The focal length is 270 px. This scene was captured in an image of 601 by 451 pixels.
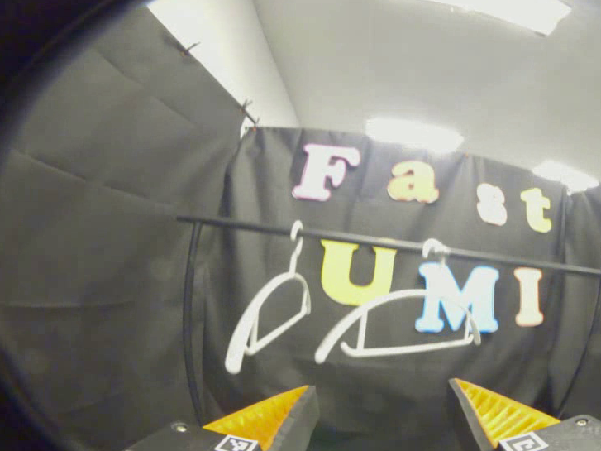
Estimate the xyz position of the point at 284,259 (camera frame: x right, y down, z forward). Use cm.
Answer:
(-7.2, 16.5, 114.5)

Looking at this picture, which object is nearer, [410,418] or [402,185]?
[410,418]

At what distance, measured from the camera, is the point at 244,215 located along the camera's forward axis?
49.48 inches

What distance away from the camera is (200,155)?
126.0 cm

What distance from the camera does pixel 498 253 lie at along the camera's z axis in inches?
35.67

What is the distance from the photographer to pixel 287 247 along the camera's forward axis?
3.824 ft

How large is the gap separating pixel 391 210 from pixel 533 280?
0.771 m

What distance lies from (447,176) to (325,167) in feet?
2.005

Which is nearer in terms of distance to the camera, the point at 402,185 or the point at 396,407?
the point at 396,407

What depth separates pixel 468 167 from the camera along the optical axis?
3.651 ft

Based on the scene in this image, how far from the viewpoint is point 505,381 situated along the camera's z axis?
2.248ft

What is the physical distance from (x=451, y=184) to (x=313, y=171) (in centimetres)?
68.3

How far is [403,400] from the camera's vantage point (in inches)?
29.82

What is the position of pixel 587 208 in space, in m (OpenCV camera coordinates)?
(1.384, -0.164, 0.717)

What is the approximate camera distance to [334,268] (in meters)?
1.082

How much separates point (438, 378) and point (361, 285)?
55.2 centimetres

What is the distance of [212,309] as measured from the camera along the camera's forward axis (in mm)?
1092

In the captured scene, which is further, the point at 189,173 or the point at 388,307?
the point at 189,173

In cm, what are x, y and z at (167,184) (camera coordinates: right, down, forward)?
(-60.5, -21.5, 105.7)

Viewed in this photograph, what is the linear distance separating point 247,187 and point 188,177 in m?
0.316

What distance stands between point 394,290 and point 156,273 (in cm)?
99.3
